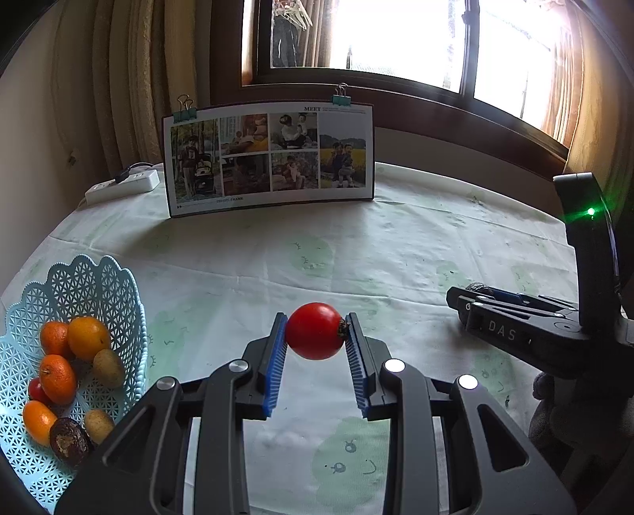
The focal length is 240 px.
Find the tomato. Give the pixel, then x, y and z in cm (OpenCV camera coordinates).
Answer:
(314,330), at (0.0, 3.2, 10.6)

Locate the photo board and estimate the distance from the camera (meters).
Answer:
(269, 157), 0.295 meters

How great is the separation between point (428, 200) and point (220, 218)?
0.316 m

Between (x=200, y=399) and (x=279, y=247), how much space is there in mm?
200

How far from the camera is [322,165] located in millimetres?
315

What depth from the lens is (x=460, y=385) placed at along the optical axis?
0.198ft

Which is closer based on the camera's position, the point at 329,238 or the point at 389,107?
the point at 329,238

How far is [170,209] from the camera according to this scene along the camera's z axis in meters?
0.289

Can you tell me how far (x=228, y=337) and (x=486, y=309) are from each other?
0.175 metres

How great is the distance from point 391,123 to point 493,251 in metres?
0.509

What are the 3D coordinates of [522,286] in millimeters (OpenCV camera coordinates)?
(257, 34, 219)

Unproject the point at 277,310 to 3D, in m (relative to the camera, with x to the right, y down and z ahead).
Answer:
(-0.030, 0.041, 0.191)

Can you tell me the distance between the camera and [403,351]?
165mm

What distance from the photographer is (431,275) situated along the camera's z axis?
0.758ft

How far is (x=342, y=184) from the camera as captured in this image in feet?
1.086

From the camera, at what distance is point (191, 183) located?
0.284 m

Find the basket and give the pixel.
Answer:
[99,285]

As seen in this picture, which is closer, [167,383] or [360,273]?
[167,383]

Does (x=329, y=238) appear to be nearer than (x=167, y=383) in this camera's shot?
No

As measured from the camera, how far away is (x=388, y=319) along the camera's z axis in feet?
0.619
